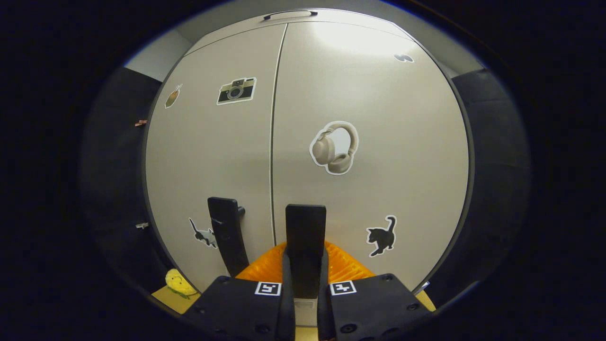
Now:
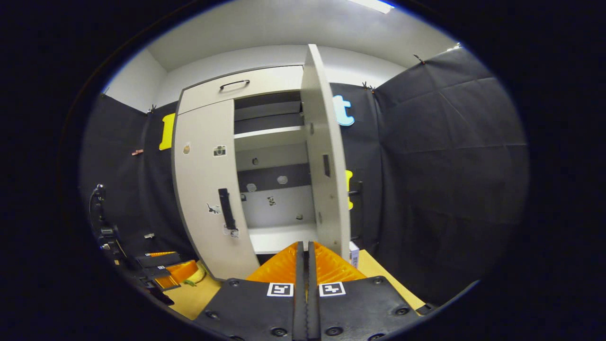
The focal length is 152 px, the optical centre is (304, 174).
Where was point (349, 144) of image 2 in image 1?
hidden
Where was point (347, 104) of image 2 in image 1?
hidden
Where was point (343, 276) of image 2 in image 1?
on the gripper
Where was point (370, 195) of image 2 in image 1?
hidden
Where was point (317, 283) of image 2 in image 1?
on the gripper
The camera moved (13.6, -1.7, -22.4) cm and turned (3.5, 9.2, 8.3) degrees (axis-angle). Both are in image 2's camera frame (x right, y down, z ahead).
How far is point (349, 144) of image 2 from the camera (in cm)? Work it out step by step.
Match in image 1: hidden, so can't triangulate
Estimated depth ≈ 86.3 cm
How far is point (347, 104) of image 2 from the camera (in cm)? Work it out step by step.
Match in image 1: hidden, so can't triangulate
Estimated depth ≈ 86.0 cm
